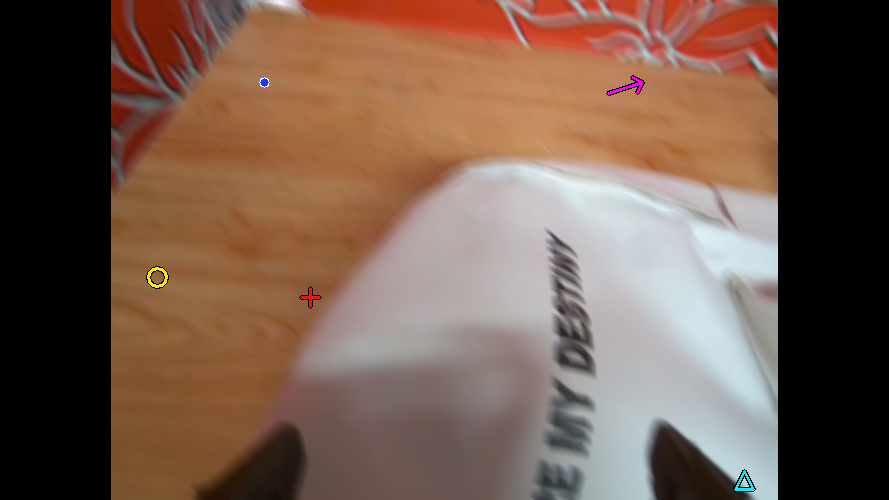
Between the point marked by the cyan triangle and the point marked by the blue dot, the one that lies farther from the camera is the point marked by the blue dot.
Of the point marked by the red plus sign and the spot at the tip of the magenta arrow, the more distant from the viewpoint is the spot at the tip of the magenta arrow.
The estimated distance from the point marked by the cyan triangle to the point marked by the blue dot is 17.3 inches.
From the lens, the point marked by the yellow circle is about 9.7 inches away.
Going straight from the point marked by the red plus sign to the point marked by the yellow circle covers 4.0 inches.
